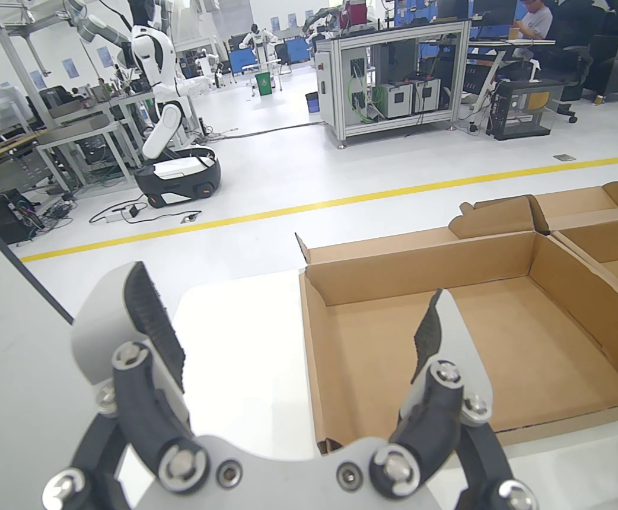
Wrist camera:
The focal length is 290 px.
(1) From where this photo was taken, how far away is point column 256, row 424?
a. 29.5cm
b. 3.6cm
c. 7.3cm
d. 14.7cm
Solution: a.
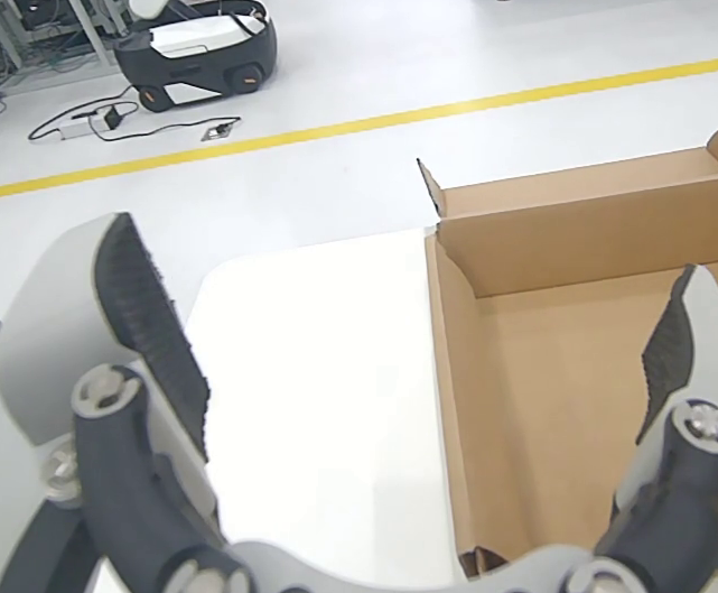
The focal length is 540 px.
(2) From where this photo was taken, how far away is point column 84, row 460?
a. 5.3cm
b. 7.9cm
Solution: b.
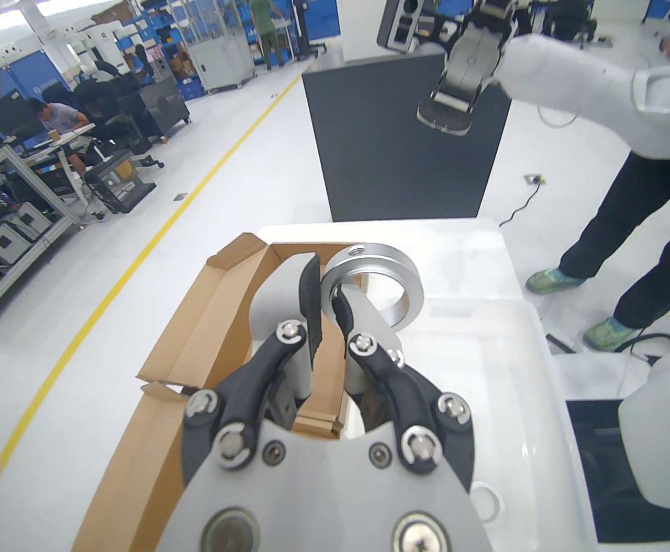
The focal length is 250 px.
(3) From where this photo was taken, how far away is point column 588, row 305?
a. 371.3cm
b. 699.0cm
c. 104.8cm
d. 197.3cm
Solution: c.
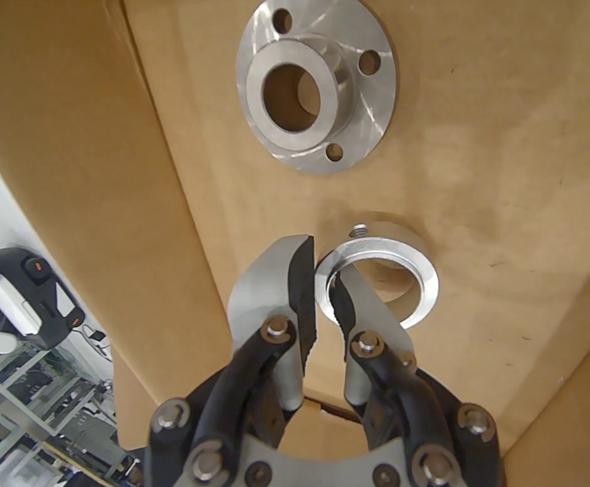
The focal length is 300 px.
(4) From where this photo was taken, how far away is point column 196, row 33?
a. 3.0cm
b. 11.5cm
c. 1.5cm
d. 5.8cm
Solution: b.
